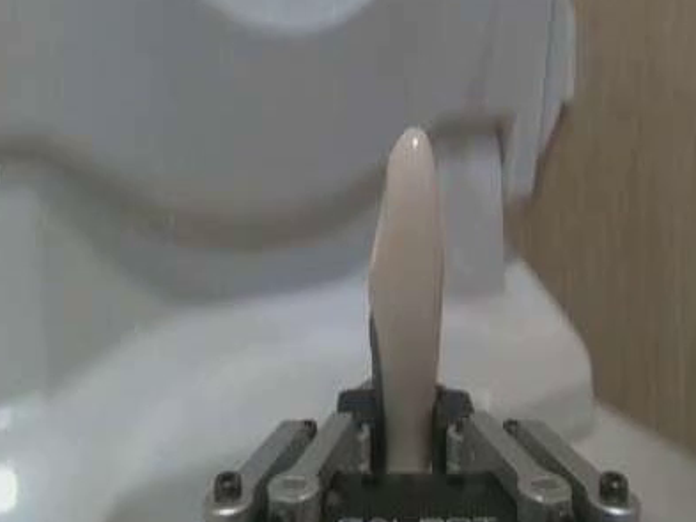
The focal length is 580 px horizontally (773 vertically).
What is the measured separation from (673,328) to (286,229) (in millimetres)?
469

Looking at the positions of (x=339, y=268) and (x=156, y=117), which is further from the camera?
(x=339, y=268)

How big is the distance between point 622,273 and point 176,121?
546 millimetres

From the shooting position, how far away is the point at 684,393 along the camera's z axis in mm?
586

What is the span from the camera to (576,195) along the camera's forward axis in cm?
69.2

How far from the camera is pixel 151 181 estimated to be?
276mm

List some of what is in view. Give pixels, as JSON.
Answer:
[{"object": "toilet brush", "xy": [406, 308]}]

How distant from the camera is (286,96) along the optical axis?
301mm

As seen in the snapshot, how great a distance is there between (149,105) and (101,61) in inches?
0.95

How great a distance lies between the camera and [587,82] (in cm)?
67.1

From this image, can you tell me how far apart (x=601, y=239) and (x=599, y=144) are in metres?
0.085

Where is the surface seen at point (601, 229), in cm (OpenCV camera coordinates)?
(29.9, -2.8, 66.5)

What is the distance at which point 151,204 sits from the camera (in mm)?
282

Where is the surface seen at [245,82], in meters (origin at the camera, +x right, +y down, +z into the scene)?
(-0.051, -0.067, 0.287)

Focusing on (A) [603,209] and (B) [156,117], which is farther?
(A) [603,209]

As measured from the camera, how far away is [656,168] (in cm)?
60.2

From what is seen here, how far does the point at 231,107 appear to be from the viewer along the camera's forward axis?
11.35 inches

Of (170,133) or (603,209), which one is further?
(603,209)
